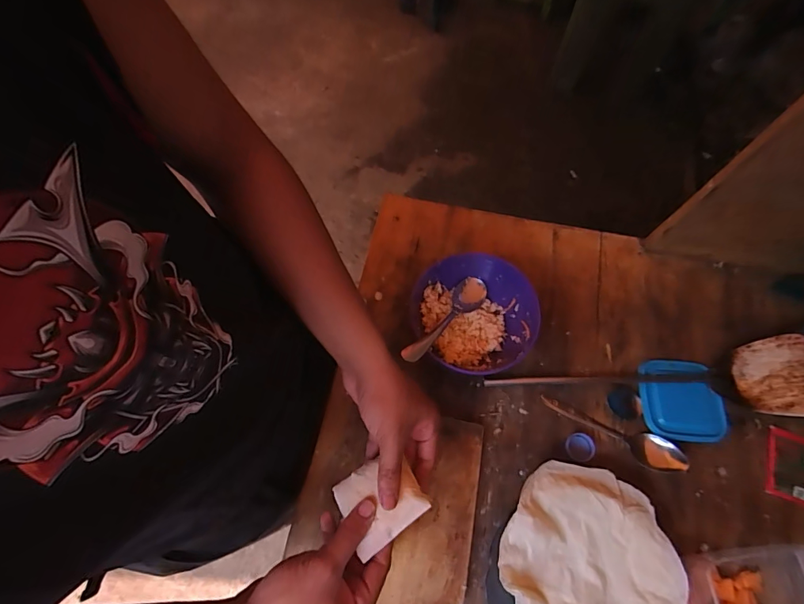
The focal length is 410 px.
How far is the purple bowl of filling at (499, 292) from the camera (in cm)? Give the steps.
Edge pixels: (409, 313), (540, 313)
Physical size ≈ 16.9 cm
Size in pixels = 540 - 409 = 131 px
Depth = focal length * physical size / size in pixels = 410 * 16.9 / 131 = 52.9 cm
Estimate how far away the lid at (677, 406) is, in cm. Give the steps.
Edge pixels: (639, 403), (724, 403)
Physical size ≈ 10.6 cm
Size in pixels = 724 - 639 = 85 px
Depth = focal length * physical size / size in pixels = 410 * 10.6 / 85 = 51.1 cm
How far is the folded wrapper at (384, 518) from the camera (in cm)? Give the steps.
Edge pixels: (356, 555), (428, 499)
Physical size ≈ 8.6 cm
Size in pixels = sqrt((428 - 356)^2 + (555 - 499)^2) = 91 px
Depth = focal length * physical size / size in pixels = 410 * 8.6 / 91 = 38.7 cm
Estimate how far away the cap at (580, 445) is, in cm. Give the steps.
Edge pixels: (564, 447), (595, 447)
Physical size ≈ 3.8 cm
Size in pixels = 595 - 564 = 31 px
Depth = focal length * physical size / size in pixels = 410 * 3.8 / 31 = 50.3 cm
